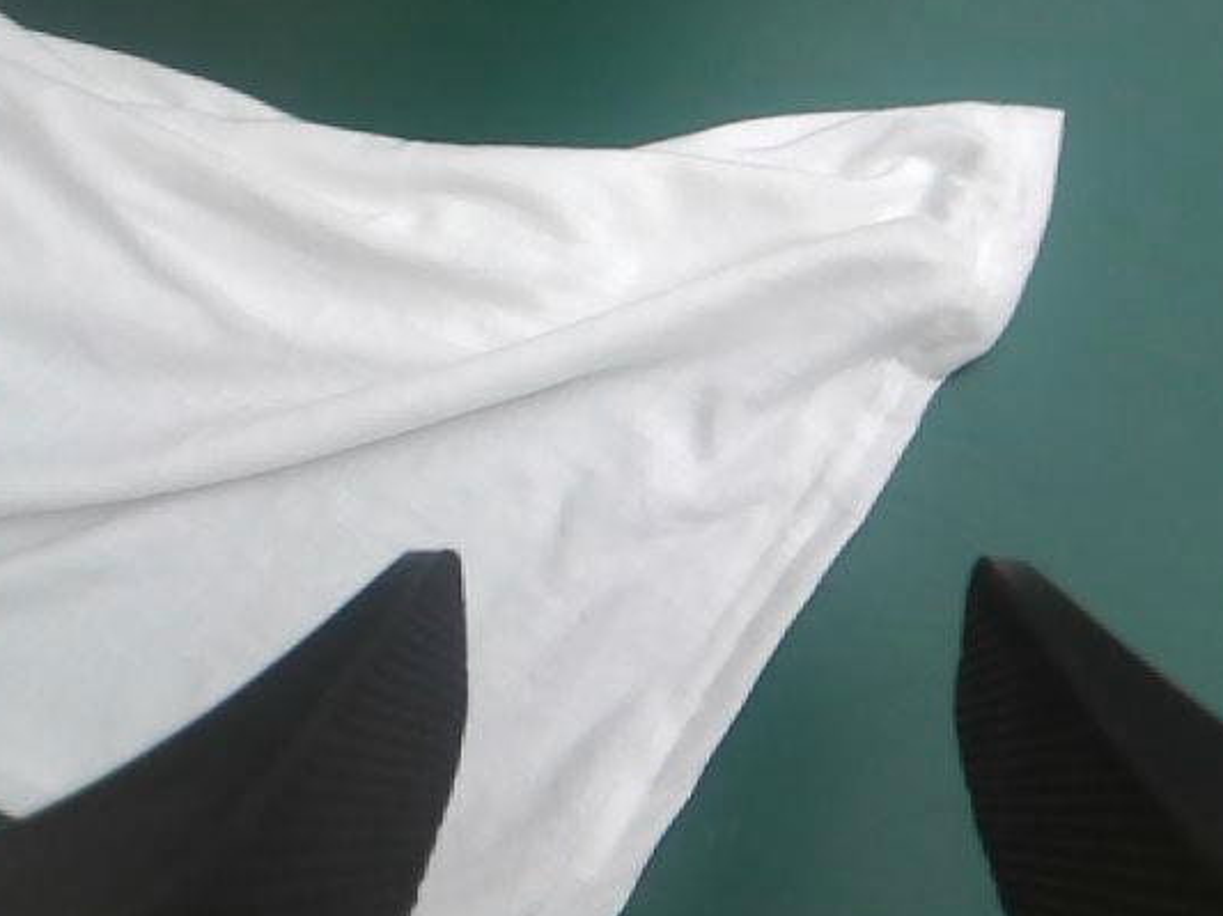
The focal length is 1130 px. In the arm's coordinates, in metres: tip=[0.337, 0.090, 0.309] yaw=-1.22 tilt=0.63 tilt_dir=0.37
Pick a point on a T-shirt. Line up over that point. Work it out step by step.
T-shirt: at (427, 366)
Going straight down, the gripper lands at: (709, 645)
Gap right in the image: about -0.091 m
Gap up in the image: about 0.086 m
Image right, in the arm's axes = (cos(yaw), sin(yaw)) = (cos(-1.22), sin(-1.22)) = (0.344, -0.939)
Image up, in the arm's axes = (-sin(yaw), cos(yaw)) = (0.939, 0.344)
Move = gap right * image right + gap up * image up = -0.091 * (0.344, -0.939) + 0.086 * (0.939, 0.344) = (0.049, 0.115) m
Target = tip + move = (0.337, 0.090) + (0.049, 0.115) = (0.386, 0.205) m
Length of the move = sqrt(0.049^2 + 0.115^2) = 0.125 m
Lined up before moving (within 0.02 m)? 0.125 >= 0.02, so no
